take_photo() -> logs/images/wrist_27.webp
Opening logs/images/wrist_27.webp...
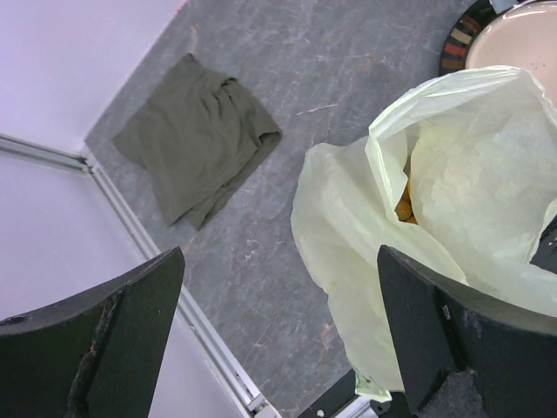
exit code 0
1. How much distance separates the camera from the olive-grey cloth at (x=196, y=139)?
Around 23.2 inches.
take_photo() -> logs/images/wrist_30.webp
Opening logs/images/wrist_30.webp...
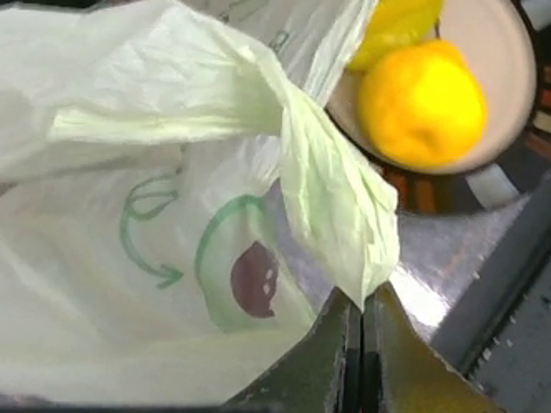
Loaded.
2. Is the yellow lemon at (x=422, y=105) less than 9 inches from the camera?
no
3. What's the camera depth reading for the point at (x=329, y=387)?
Estimated at 3.4 inches.
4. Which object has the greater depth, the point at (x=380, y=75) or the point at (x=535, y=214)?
Farther: the point at (x=535, y=214)
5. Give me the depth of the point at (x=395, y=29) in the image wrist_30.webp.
Around 15.0 inches.
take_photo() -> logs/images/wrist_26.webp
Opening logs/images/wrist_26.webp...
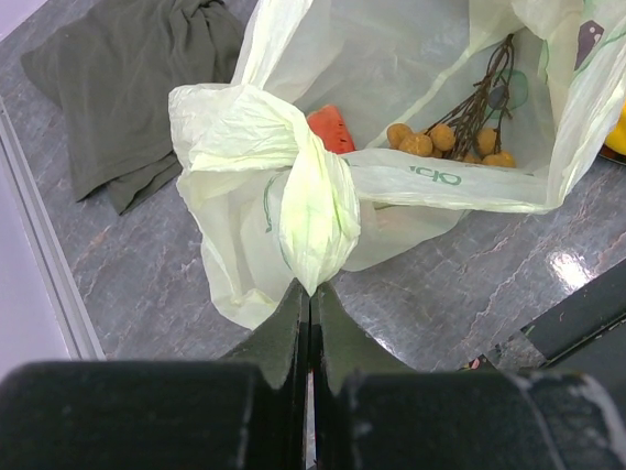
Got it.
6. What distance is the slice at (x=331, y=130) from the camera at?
Somewhere near 15.9 inches.
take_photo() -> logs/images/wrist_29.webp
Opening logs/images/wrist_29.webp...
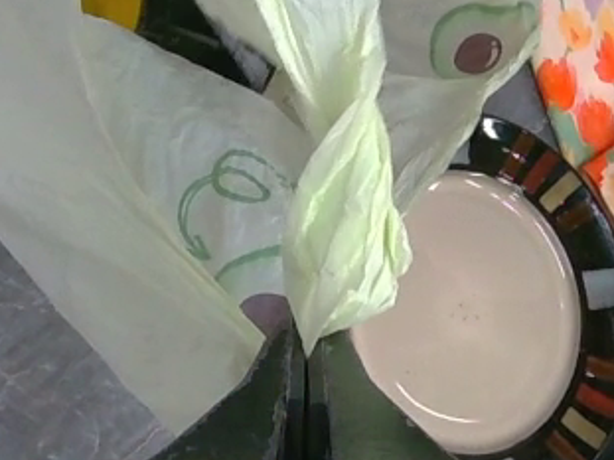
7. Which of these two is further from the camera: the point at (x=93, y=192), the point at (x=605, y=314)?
The point at (x=605, y=314) is further.
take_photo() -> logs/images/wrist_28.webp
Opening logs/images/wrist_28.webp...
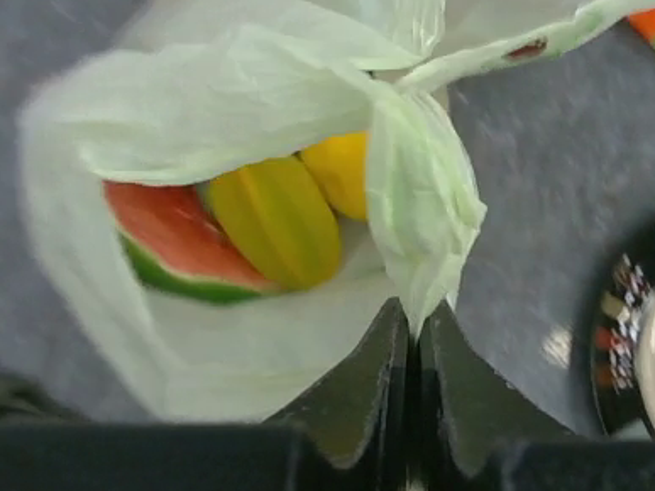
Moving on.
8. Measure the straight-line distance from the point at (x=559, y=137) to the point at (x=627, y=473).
They're about 17.1 inches apart.
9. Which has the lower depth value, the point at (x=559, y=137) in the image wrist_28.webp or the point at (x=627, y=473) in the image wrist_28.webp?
It's the point at (x=627, y=473) in the image wrist_28.webp.
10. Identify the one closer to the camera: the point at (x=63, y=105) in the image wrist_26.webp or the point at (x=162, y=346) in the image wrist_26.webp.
the point at (x=162, y=346) in the image wrist_26.webp
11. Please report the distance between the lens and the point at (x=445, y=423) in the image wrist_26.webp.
Roughly 1.2 inches from the viewpoint.
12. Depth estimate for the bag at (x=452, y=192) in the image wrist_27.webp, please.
The bag at (x=452, y=192) in the image wrist_27.webp sits about 10.6 inches away.
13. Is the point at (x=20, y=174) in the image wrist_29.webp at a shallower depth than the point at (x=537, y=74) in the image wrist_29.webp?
yes
